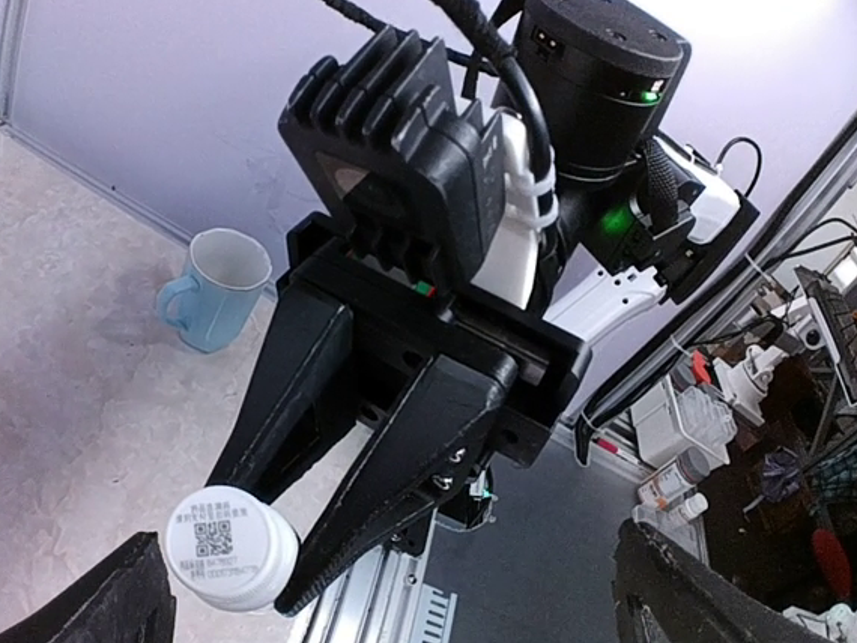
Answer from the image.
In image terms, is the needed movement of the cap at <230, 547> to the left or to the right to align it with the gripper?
right

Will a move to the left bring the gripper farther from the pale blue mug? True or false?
False.

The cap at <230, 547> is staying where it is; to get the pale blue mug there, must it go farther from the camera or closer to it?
closer

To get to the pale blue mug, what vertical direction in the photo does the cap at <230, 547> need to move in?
up

